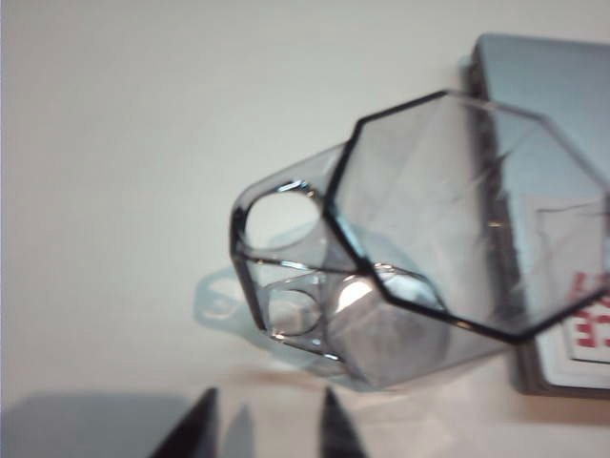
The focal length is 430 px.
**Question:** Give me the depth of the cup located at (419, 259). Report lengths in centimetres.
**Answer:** 22.4 centimetres

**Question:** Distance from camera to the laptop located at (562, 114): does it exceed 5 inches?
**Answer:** yep

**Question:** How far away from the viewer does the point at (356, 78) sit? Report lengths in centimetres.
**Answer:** 28.9 centimetres

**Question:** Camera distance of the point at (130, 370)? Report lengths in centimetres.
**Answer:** 18.8 centimetres

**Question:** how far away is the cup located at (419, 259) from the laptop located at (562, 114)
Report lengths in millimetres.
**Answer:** 126 millimetres

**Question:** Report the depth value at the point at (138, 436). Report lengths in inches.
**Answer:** 6.9 inches

